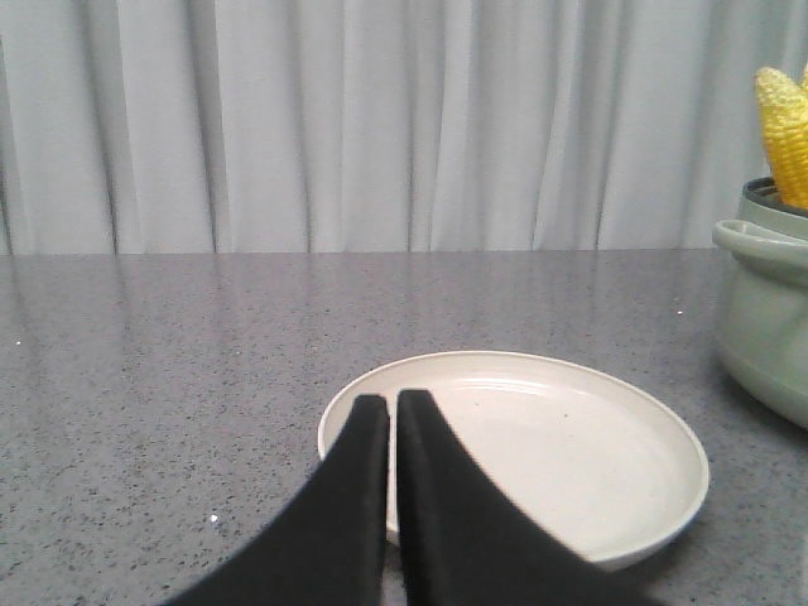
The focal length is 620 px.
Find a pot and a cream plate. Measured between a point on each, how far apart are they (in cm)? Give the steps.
Pot: at (761, 327), depth ≈ 36.7 cm
Cream plate: at (596, 460), depth ≈ 33.6 cm
Gap across the image ≈ 12.7 cm
Depth gap = 36.7 - 33.6 = 3.1 cm
Distance = √(gap across the image² + depth gap²) = √(12.7² + 3.1²) = 13.1 cm
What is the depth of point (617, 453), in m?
0.339
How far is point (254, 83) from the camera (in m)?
0.727
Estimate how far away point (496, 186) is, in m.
0.783
